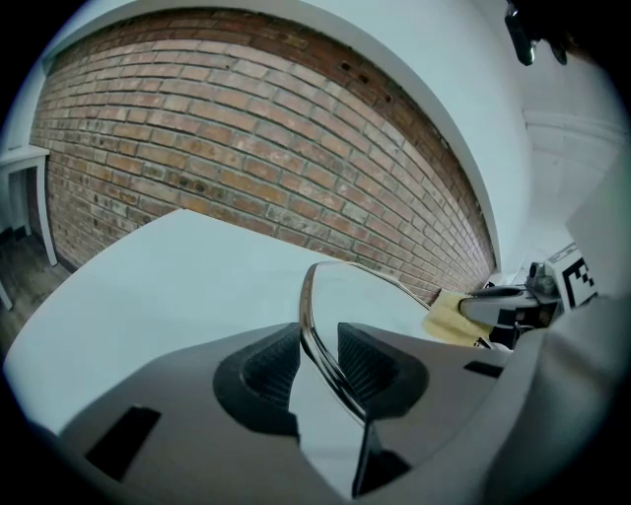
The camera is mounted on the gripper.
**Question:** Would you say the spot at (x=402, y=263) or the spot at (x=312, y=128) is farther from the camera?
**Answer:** The spot at (x=402, y=263)

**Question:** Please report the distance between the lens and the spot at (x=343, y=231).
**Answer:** 57.1 cm

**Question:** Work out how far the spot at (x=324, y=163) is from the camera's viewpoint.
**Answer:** 44.4 cm

